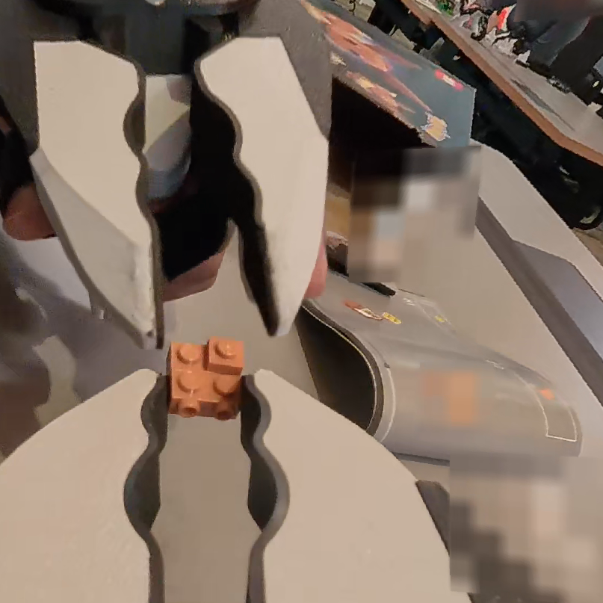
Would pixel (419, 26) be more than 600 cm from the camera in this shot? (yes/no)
No

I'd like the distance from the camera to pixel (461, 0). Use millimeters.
3856 mm

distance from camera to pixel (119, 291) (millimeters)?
132 mm

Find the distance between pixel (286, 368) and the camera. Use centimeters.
30.9 cm

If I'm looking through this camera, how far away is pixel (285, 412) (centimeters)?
11.0 cm

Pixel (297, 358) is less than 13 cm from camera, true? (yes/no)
No

